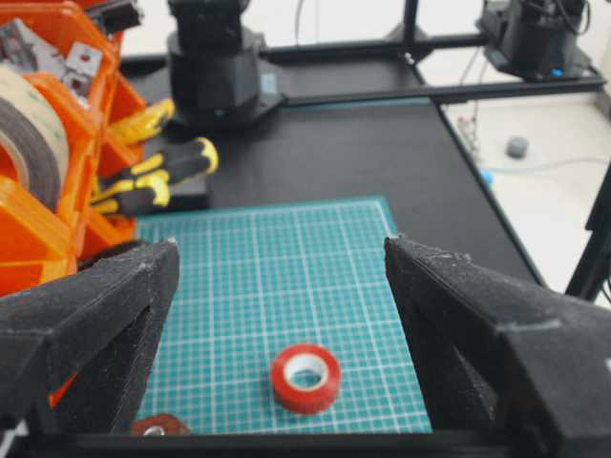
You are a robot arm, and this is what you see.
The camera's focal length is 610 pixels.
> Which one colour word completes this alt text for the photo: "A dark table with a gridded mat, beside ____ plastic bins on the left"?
Orange
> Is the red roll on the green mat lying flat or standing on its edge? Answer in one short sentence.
The red roll is lying flat.
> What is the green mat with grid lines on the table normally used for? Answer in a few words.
Protecting a surface while cutting
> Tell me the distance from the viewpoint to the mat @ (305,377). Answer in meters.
It's 0.536 metres away.
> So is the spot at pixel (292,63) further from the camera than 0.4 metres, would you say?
Yes.
